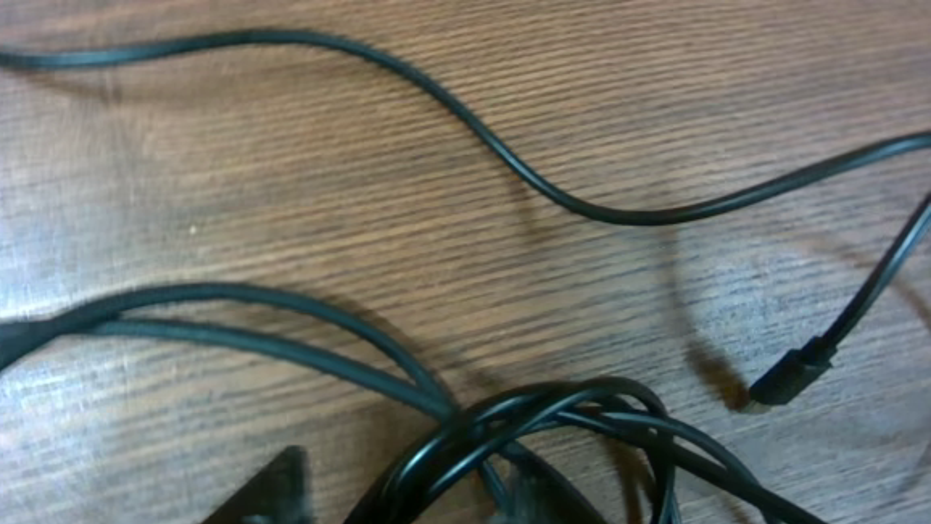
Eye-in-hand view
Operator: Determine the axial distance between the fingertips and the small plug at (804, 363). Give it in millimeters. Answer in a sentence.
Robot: The small plug at (804, 363) lies ahead of the gripper tips, along the gripper axis, by 37 mm.
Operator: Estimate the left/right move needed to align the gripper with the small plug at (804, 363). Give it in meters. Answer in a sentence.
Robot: The lateral shift required before the jaws line up with the small plug at (804, 363) is 0.097 m right.
